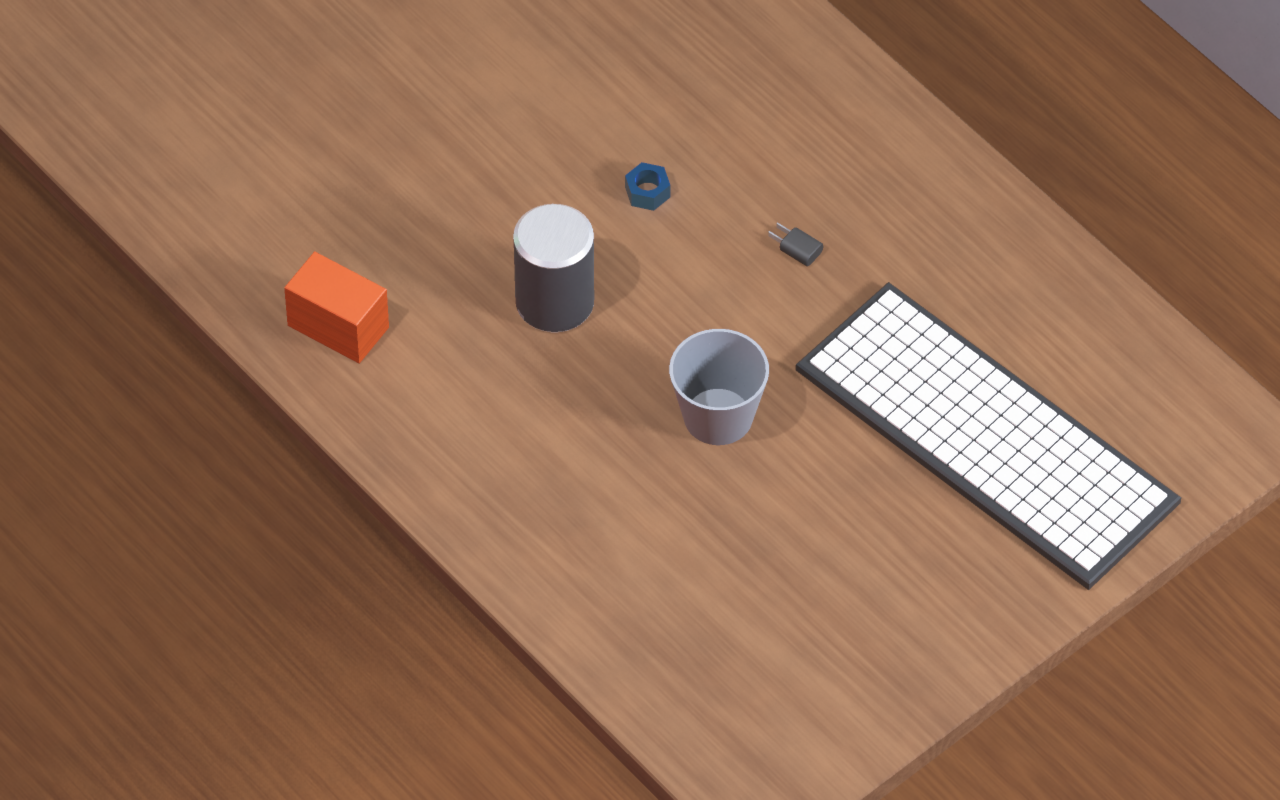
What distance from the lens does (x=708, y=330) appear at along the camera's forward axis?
516.9 centimetres

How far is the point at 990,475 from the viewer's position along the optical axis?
5.152 m

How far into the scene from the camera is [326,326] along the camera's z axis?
17.137ft

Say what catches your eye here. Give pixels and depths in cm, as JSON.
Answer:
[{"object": "can", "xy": [554, 267], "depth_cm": 517.3}, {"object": "keyboard", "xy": [989, 435], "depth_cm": 517.4}]

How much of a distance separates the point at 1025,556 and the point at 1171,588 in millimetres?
972

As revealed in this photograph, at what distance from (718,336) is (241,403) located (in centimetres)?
115.0

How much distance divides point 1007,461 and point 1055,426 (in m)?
0.059

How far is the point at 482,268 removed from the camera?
530.4 cm

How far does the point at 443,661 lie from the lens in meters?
6.009

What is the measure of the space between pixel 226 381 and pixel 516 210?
0.952 meters

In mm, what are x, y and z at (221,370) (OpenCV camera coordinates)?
(-464, -33, 6226)

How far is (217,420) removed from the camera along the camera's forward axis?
6.188 meters

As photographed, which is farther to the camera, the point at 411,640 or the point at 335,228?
the point at 411,640

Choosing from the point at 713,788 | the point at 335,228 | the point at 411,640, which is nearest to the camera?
the point at 713,788

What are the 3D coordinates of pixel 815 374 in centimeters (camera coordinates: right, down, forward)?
(16.3, -2.4, 521.7)

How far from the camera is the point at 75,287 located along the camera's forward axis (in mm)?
6291

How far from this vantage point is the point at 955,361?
522.2cm

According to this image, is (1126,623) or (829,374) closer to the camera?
(829,374)
